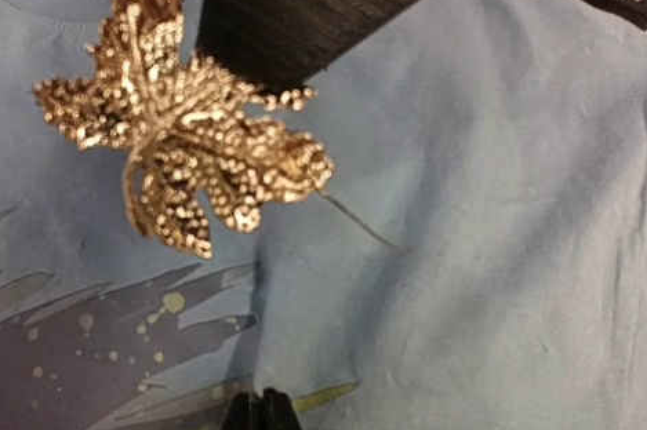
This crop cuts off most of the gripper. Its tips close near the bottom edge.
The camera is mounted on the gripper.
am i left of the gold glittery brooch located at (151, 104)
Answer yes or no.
No

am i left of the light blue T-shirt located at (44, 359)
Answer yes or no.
No

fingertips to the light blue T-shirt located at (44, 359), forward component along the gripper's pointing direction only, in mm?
Approx. 10 mm.

